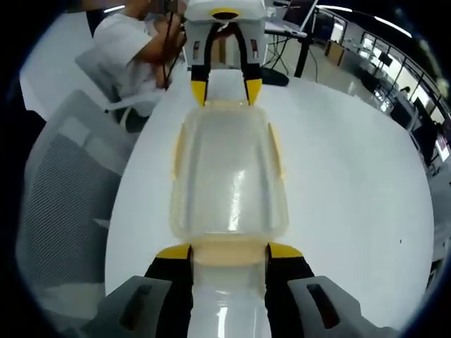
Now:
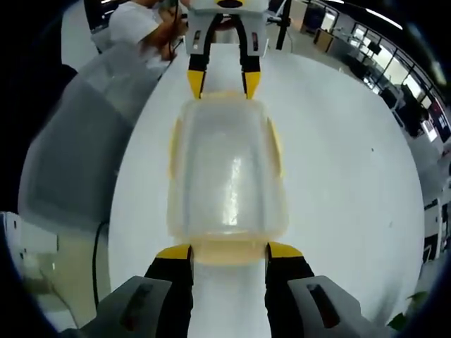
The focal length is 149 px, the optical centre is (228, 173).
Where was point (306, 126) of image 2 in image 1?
[338, 248]
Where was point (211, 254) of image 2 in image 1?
moved
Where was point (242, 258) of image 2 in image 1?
moved
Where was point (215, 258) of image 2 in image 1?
moved
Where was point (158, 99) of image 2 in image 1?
[130, 193]
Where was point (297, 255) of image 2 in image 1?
on the gripper
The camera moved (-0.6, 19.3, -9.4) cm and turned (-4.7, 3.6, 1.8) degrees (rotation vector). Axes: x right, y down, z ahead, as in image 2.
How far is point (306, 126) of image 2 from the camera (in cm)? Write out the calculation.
Same point in image 1: (338, 248)
Lens distortion: too large to triangulate
Depth by eye: about 27.0 cm
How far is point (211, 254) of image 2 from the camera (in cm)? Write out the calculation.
Same point in image 1: it moved, so can't triangulate
Depth by eye: about 11.4 cm
